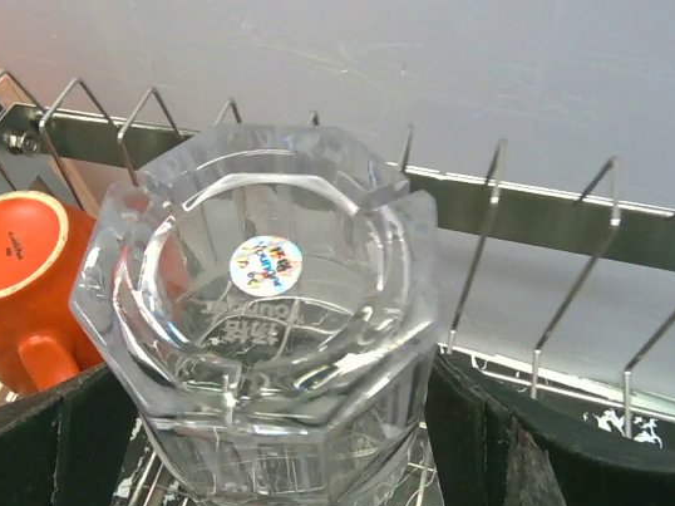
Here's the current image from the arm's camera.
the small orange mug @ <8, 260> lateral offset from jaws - Left: 2.9in.
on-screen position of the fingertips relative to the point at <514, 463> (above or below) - Above.
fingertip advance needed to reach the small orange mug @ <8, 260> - 0.6in.
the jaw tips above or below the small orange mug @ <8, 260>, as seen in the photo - Below.
